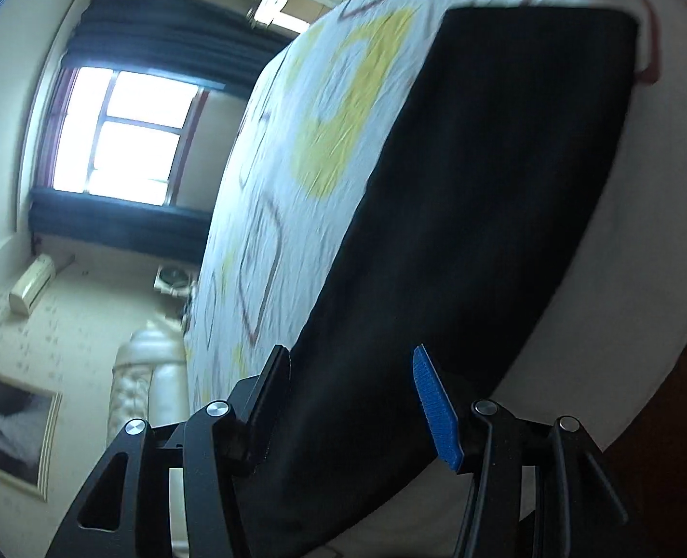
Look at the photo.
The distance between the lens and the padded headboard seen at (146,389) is 143 cm.
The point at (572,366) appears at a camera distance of 9 cm.
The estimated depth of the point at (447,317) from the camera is 14 cm.
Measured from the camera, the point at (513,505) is 4 cm away.
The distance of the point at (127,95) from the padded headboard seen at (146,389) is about 274 cm.
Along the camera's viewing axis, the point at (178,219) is 260 cm out.
